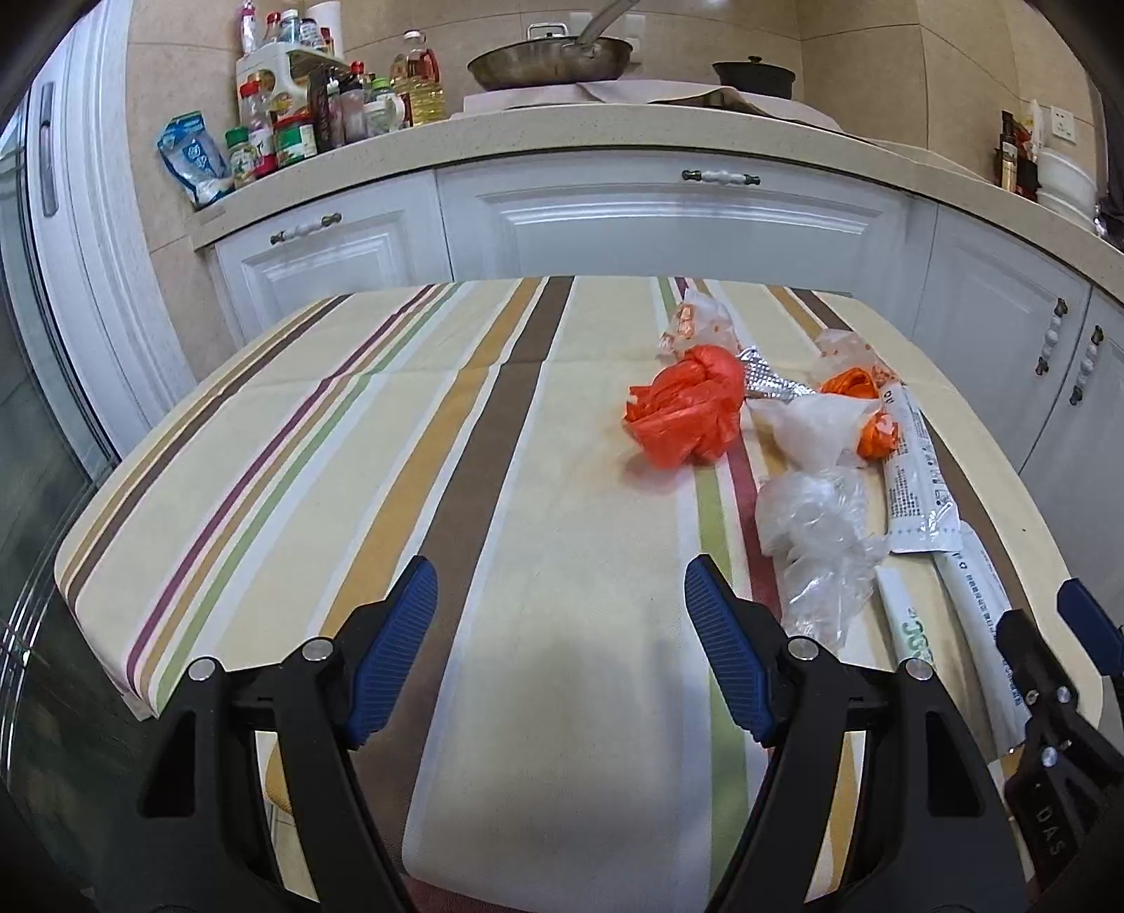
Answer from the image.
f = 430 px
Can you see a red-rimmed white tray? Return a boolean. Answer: False
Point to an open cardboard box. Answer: I'd need a view that shows the open cardboard box, and this one doesn't.
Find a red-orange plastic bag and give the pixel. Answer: (684, 407)
